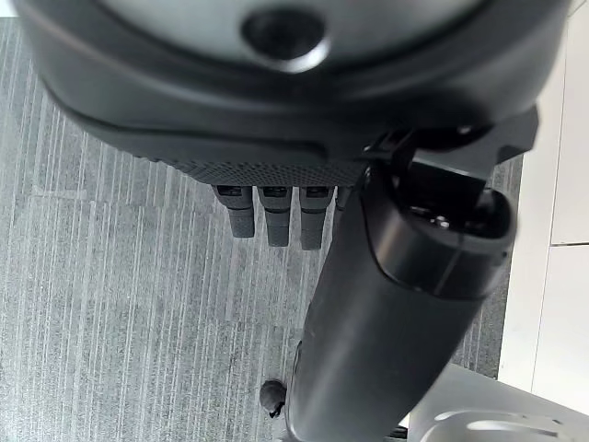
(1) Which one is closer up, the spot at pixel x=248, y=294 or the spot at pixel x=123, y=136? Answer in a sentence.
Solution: The spot at pixel x=123, y=136 is in front.
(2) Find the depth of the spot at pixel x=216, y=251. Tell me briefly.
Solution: 59.5 centimeters, roughly.
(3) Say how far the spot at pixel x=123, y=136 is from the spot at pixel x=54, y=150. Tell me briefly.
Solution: Roughly 77.0 centimeters.
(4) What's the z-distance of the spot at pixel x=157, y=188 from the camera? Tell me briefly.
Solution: Close to 59.7 centimeters.
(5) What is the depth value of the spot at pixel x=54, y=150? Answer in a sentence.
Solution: It's 60.5 centimeters away.
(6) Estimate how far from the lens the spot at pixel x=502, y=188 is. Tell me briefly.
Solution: 57.3 centimeters or so.
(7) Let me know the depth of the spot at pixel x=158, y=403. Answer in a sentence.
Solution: It's 60.7 centimeters away.
